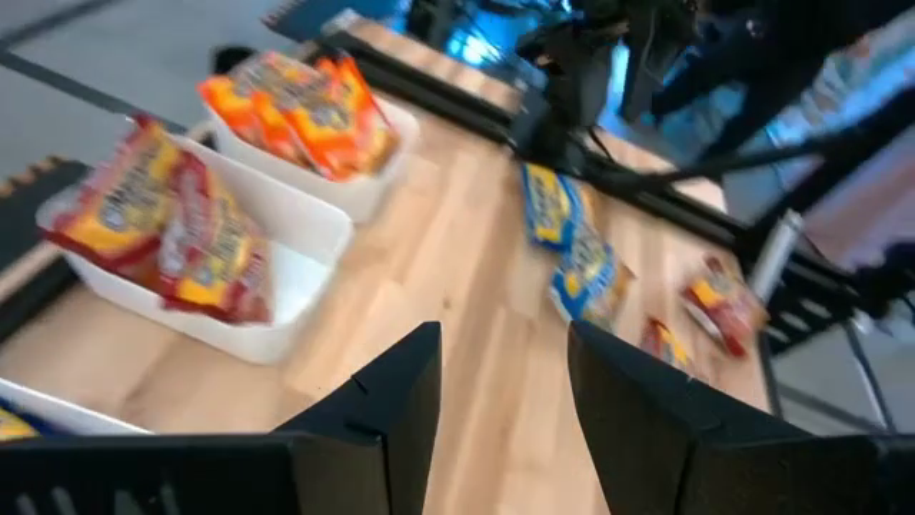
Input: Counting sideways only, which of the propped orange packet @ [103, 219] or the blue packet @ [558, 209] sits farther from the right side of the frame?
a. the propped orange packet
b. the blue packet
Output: a
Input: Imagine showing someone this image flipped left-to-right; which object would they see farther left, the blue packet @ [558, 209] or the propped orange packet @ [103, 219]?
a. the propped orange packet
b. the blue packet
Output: b
